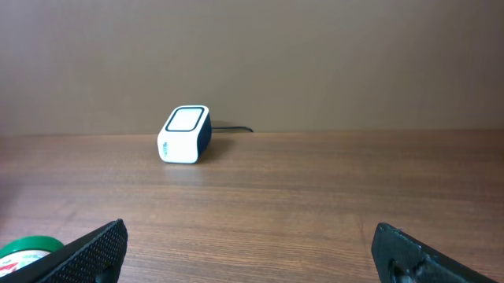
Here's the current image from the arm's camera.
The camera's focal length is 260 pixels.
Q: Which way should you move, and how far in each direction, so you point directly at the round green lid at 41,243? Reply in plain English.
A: Correction is 22.5 cm to the left and 14.3 cm down.
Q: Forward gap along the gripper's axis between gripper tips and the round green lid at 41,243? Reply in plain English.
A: 12.8 cm along the approach axis.
